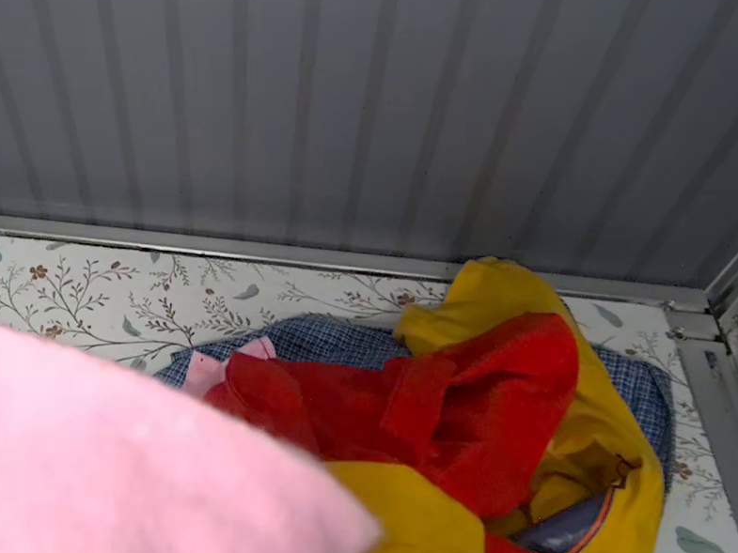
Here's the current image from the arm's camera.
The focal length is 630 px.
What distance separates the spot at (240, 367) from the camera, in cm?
45.2 centimetres
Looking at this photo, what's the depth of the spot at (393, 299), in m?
0.637 metres
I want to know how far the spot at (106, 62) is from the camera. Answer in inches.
20.3 inches
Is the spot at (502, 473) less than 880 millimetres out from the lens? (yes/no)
yes
